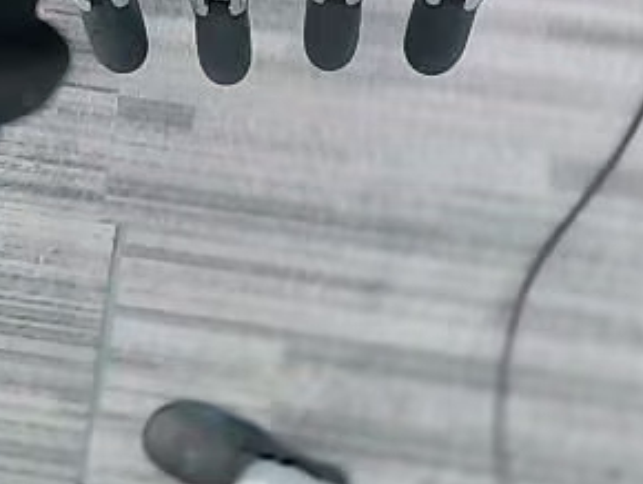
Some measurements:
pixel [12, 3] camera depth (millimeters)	56
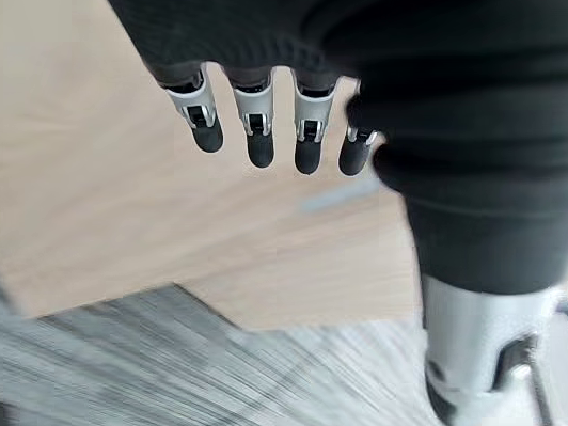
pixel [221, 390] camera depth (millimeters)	810
